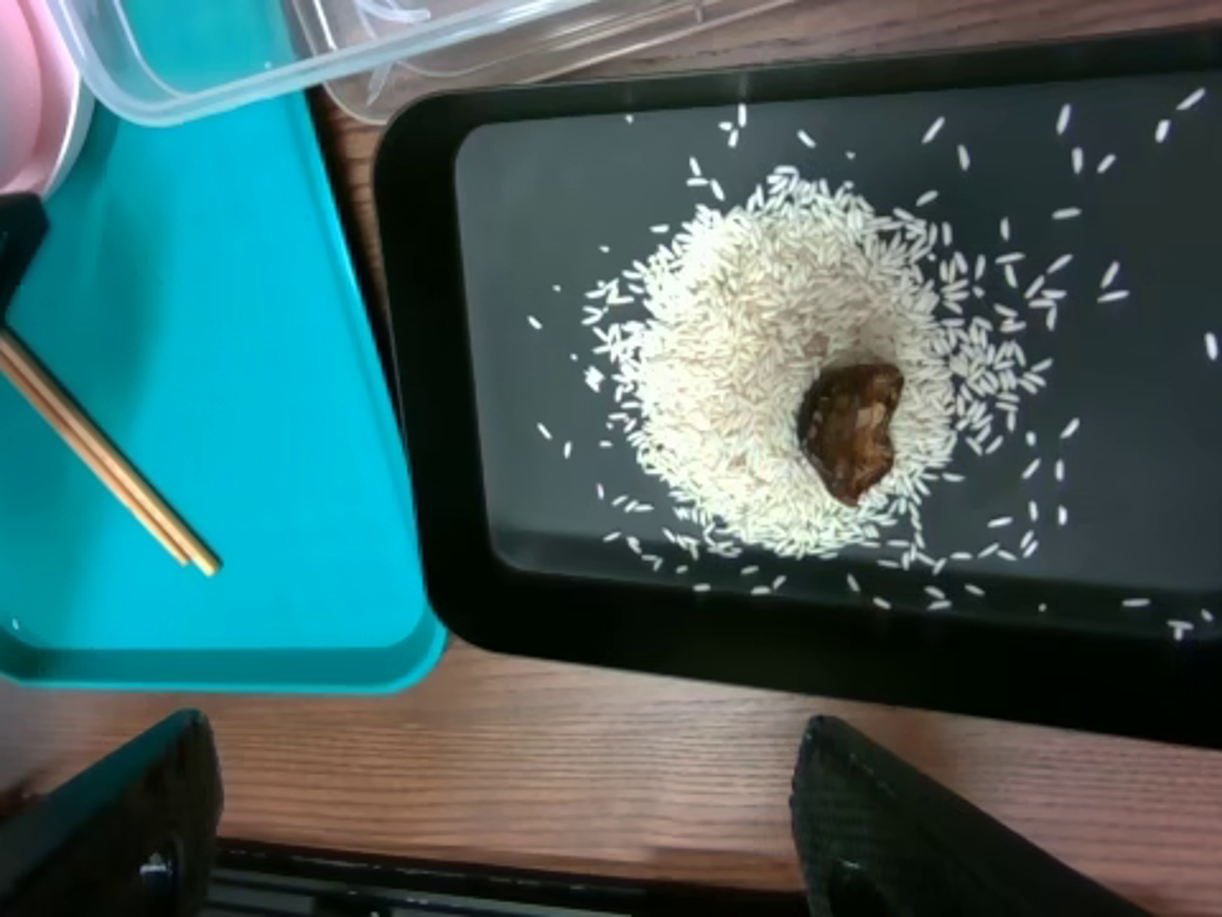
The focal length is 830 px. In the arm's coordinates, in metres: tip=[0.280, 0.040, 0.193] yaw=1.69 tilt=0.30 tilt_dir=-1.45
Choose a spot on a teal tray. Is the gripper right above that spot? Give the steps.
Teal tray: at (189, 314)
Spot straight below the gripper: (685, 317)
Gap right in the picture ≈ -0.196 m
Gap up in the picture ≈ -0.015 m
Picture right, in the arm's axes = (cos(yaw), sin(yaw)) = (cos(1.69), sin(1.69)) = (-0.119, 0.993)
Picture up, in the arm's axes = (-sin(yaw), cos(yaw)) = (-0.993, -0.119)
Move = gap right × picture right + gap up × picture up = -0.196 × (-0.119, 0.993) + (-0.015) × (-0.993, -0.119) = (0.038, -0.193) m
Goal = tip + move = (0.280, 0.040) + (0.038, -0.193) = (0.318, -0.153) m
Length of the move = √(0.038² + (-0.193)²) = 0.197 m
Lined up (within 0.02 m)? 0.197 ≥ 0.02, so no
